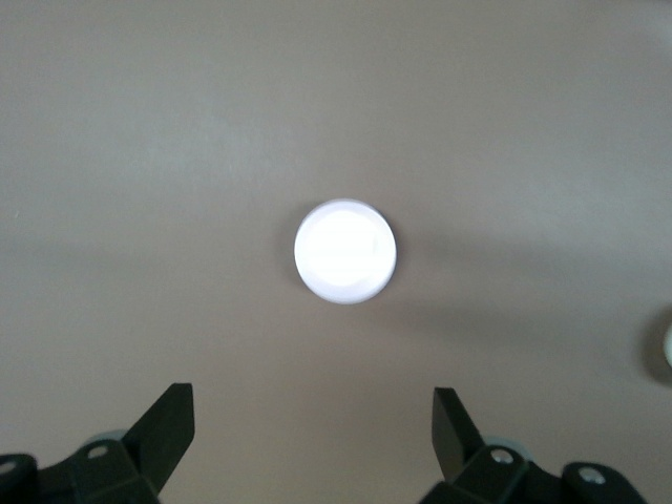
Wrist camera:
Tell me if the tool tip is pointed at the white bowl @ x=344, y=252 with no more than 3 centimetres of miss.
no
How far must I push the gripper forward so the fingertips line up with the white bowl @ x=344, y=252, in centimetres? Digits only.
35.2
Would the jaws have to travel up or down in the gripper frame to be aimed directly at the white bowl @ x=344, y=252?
up
